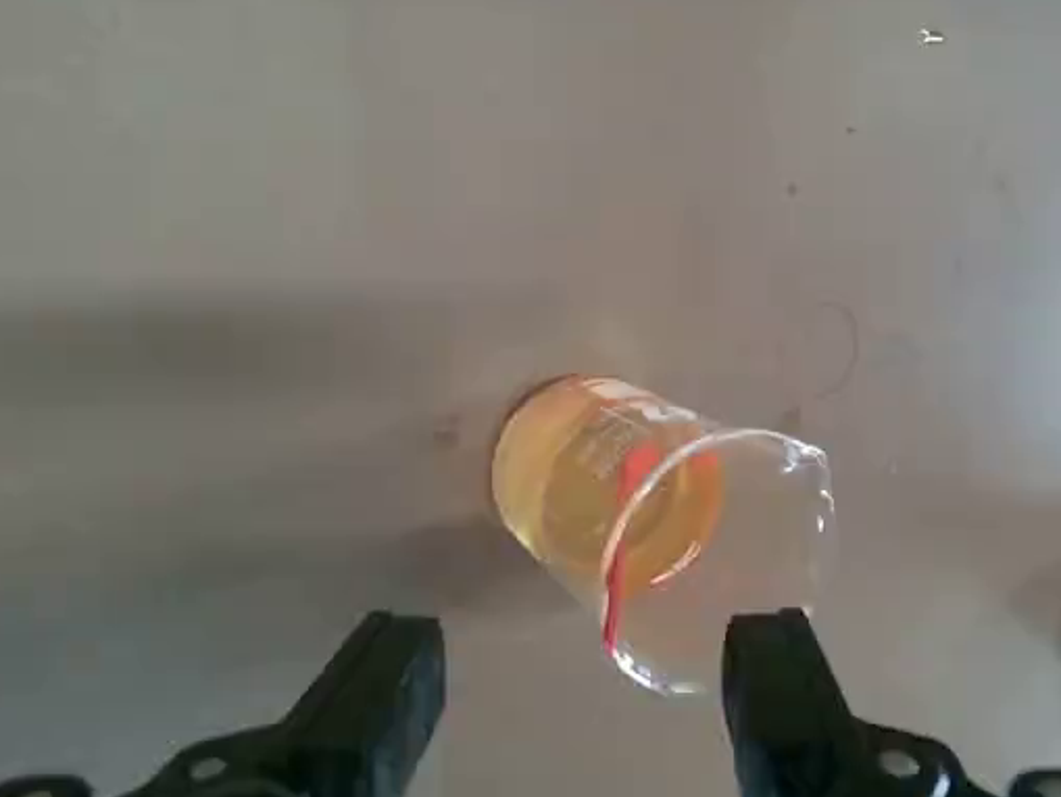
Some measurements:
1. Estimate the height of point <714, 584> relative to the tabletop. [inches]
Its height is 2.5 inches.
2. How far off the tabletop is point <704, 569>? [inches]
Its height is 2.2 inches.
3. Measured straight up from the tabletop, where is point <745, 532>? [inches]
Its height is 2.5 inches.
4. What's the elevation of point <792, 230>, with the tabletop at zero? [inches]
Its height is 0.0 inches.
